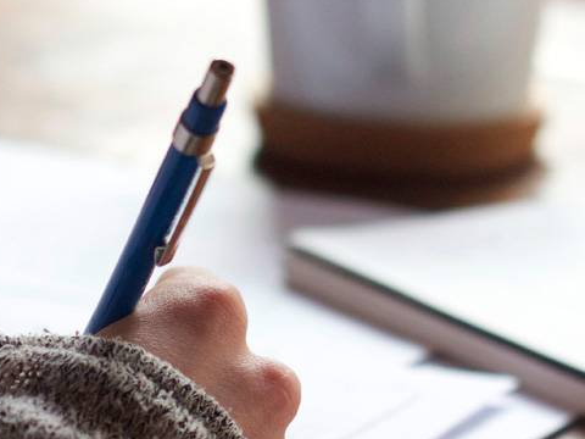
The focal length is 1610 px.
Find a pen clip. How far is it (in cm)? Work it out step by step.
Location: (185, 214)
Endpoints: (159, 266), (211, 154)
Apparent size = sqrt((211 - 159)^2 + (266 - 154)^2) = 123 px
Real size: about 3.5 cm
Distance = focal length * real size / apparent size = 1610 * 3.5 / 123 = 45.8 cm
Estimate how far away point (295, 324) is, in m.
0.651
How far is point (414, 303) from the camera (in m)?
0.635
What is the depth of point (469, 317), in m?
0.617
